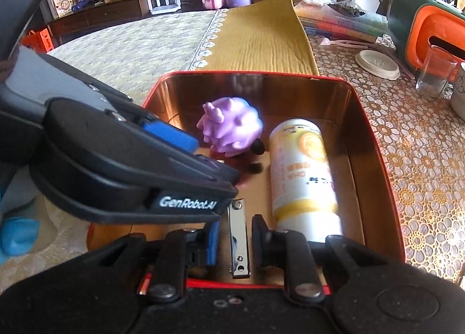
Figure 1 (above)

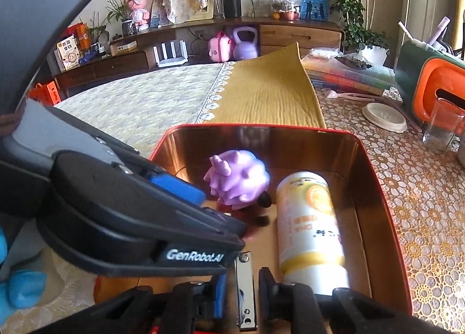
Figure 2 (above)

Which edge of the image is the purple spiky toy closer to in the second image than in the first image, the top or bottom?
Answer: bottom
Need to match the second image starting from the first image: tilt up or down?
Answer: up
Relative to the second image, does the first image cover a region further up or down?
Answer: down
